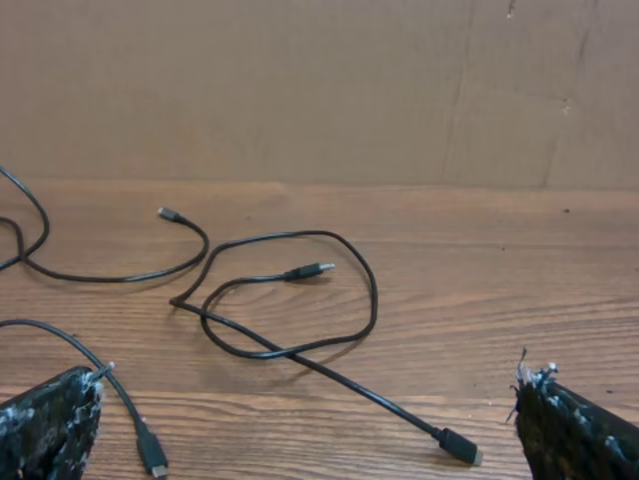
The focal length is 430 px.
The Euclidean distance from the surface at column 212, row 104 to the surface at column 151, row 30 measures 113 millimetres.
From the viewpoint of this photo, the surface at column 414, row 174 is 617 millimetres away.
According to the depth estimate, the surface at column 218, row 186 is 610 millimetres from the camera.
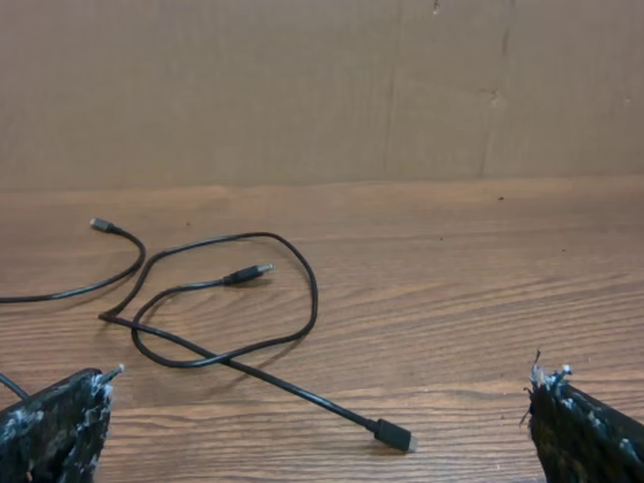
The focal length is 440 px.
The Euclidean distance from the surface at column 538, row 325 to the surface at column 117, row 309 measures 360 millimetres.
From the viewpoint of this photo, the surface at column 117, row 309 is 377 millimetres away.
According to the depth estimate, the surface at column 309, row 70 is 556 millimetres from the camera.
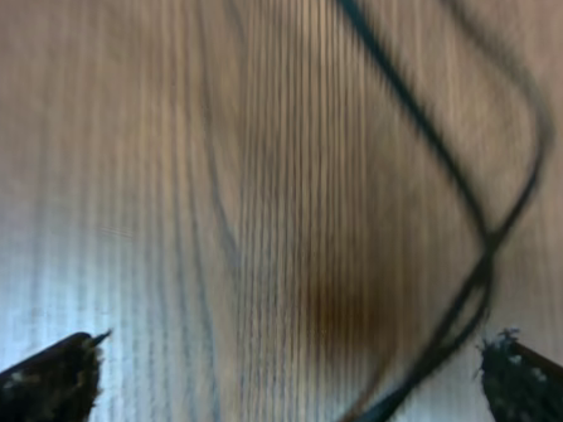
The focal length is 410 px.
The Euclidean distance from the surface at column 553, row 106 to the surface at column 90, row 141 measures 205 millimetres.
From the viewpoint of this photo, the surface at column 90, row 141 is 185 millimetres away.
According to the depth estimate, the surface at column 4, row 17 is 198 millimetres from the camera.
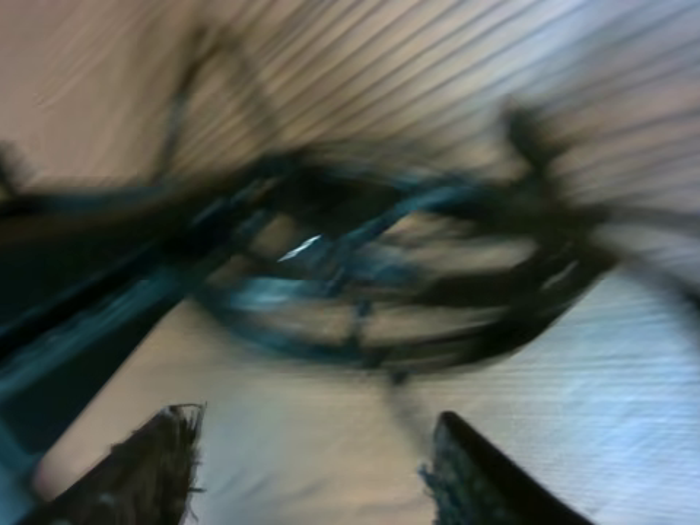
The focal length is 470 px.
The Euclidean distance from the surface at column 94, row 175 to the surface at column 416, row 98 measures 230 millimetres.
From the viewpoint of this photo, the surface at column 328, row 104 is 203 millimetres away.
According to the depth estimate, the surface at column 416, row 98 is 185 millimetres from the camera.
